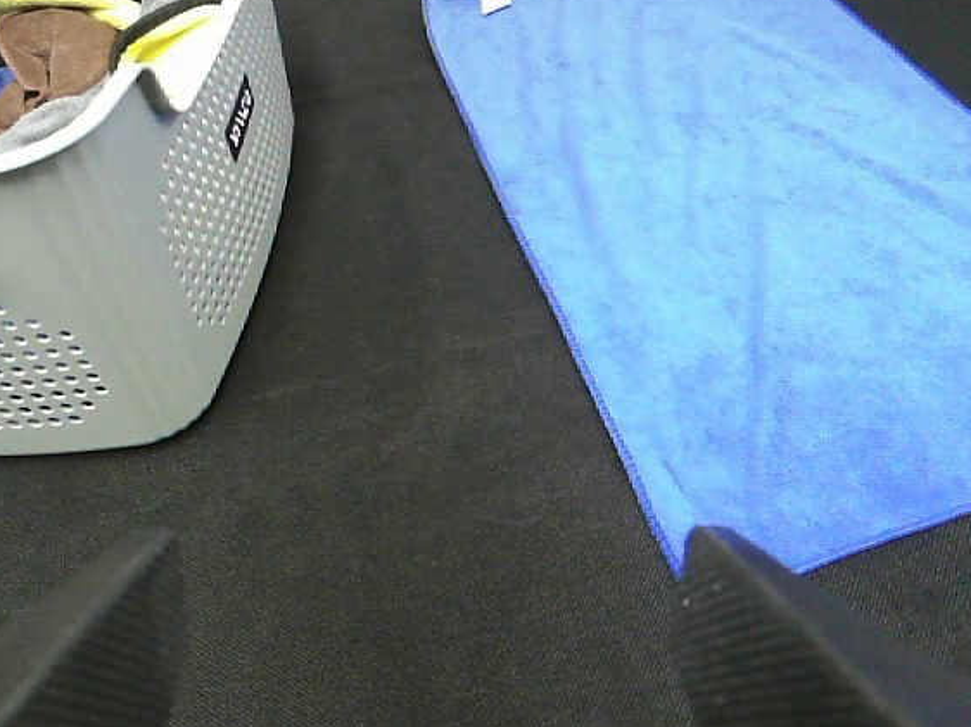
> How far is the perforated grey basket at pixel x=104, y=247 from my fingertips, in inches? Answer in JSON.
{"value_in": 10.1}
